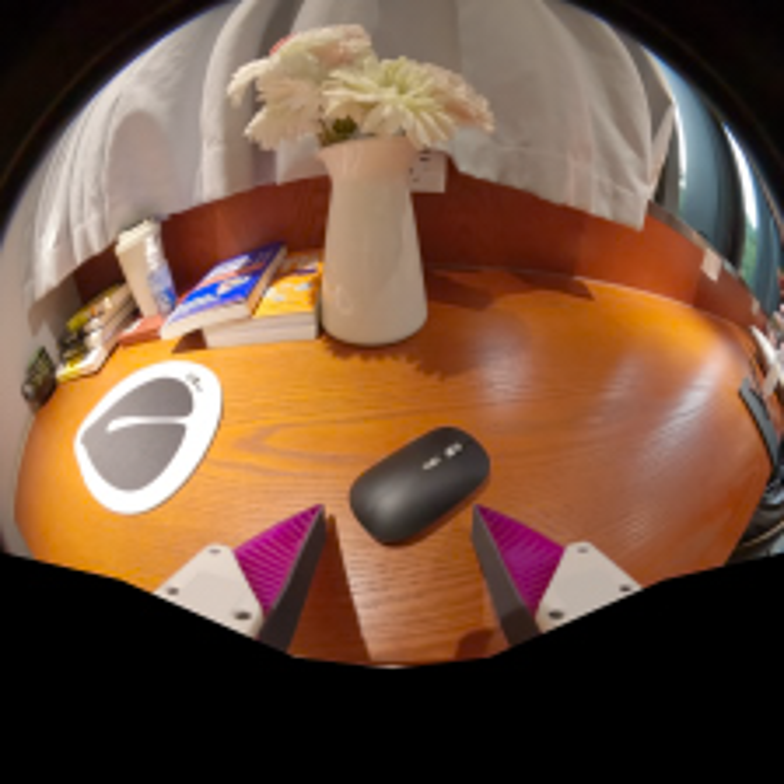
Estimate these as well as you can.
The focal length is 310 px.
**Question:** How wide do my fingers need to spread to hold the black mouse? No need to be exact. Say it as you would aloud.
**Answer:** fifty-eight millimetres

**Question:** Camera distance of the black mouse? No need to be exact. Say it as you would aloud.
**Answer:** one hundred eighty-nine millimetres

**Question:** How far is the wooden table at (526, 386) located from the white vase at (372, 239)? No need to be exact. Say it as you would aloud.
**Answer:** two hundred thirteen millimetres

